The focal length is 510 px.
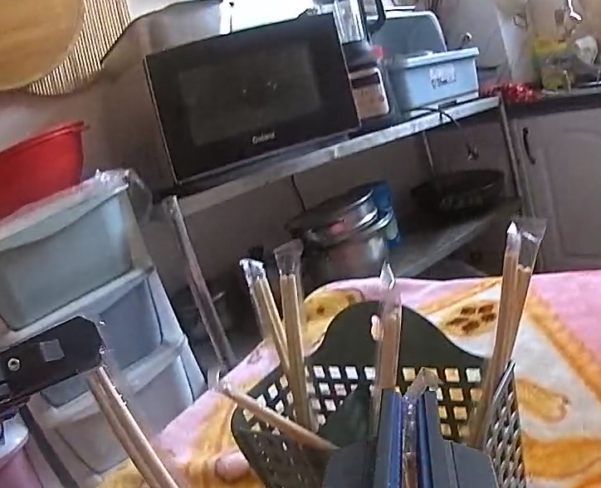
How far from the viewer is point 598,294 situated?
0.53m

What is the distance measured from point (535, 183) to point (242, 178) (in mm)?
1081

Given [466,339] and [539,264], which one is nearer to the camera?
[466,339]

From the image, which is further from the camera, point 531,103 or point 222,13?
point 531,103

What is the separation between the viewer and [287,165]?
1.04m

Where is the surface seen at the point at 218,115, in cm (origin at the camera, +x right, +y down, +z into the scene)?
(-16.1, -24.2, 94.6)

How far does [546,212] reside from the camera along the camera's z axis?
1579mm

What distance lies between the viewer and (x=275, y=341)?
37.1 cm

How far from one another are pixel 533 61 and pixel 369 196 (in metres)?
1.22

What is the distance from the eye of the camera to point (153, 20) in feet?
2.99

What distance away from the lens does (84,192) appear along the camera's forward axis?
816 mm

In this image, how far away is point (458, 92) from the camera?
149.5cm

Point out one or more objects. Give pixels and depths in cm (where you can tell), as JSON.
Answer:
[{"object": "microwave", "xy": [253, 101], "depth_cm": 96.1}, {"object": "black mesh utensil basket", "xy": [394, 392]}]

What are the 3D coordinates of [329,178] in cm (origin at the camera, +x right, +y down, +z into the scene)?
(9.0, -20.8, 160.1)

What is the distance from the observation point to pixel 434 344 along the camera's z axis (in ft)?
0.98

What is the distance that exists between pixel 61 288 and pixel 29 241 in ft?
0.35

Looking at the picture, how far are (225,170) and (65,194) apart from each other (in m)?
0.32

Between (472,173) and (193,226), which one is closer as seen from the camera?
(193,226)
